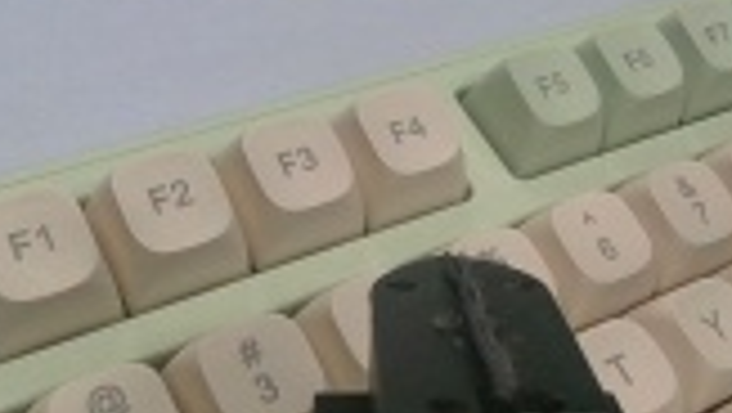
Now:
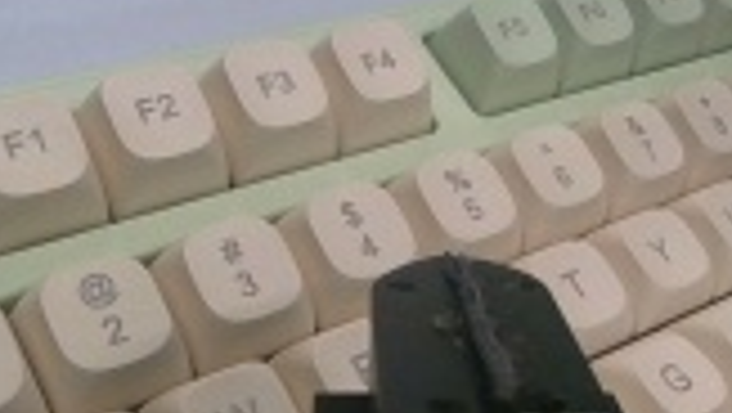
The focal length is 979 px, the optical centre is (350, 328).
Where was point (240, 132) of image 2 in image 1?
[260, 216]
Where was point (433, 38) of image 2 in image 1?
[467, 95]
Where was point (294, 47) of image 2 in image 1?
[316, 119]
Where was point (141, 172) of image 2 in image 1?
[155, 266]
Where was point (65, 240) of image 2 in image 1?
[76, 339]
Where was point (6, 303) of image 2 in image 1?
out of view
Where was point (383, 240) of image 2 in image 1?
hidden
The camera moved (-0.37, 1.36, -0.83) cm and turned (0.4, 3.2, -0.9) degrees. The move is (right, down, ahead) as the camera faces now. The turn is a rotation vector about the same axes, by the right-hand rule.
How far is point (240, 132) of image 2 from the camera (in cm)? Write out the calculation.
In image 1: (260, 216)
Lens distortion: small
Corrected for the turn = (260, 216) rotated by (-0.4, -3.2, 0.9) degrees = (206, 220)
Parallax in y = 220 - 132 = 88 px
Pixels from centre = 220 - 328 = -108 px
Depth = (focal length × move down - pixels from centre × move ahead) / parallax = (979 × 1.36 - (-108) × (-0.83)) / 88 = (1331.44 - 89.64) / 88 = 1241.8 / 88 = 14.1 cm
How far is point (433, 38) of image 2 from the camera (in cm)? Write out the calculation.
In image 1: (467, 95)
Lens distortion: small
Corrected for the turn = (467, 95) rotated by (-0.4, -3.2, 0.9) degrees = (415, 105)
Parallax in y = 105 - 38 = 67 px
Pixels from centre = 105 - 328 = -223 px
Depth = (focal length × move down - pixels from centre × move ahead) / parallax = (979 × 1.36 - (-223) × (-0.83)) / 67 = (1331.44 - 185.09) / 67 = 1146.35 / 67 = 17.1 cm
